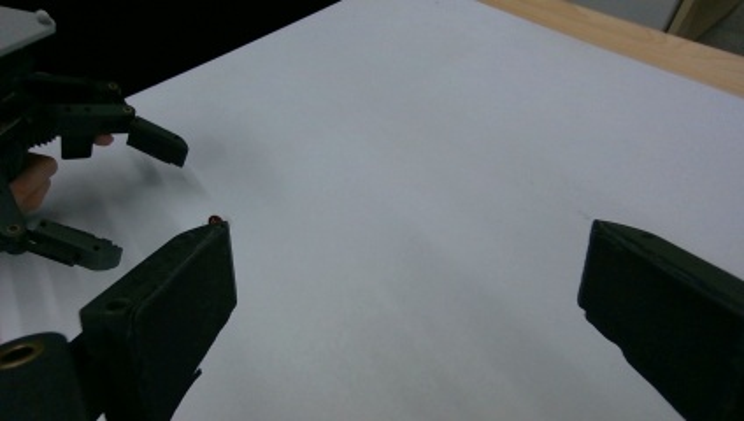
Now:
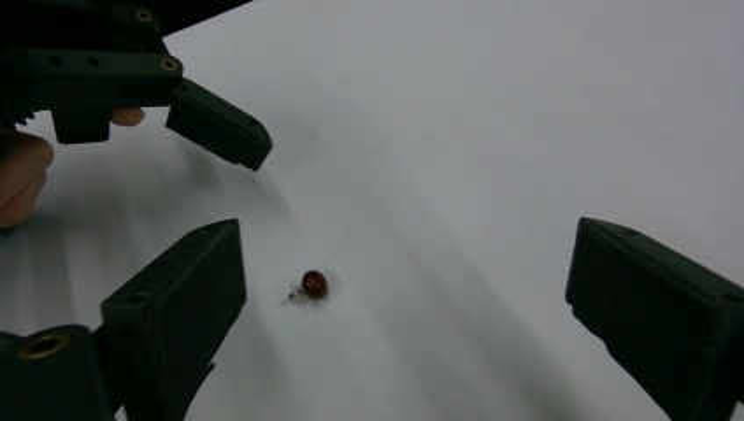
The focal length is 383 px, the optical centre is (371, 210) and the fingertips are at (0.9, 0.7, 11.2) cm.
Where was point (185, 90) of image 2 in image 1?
[136, 121]
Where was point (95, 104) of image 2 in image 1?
[86, 131]
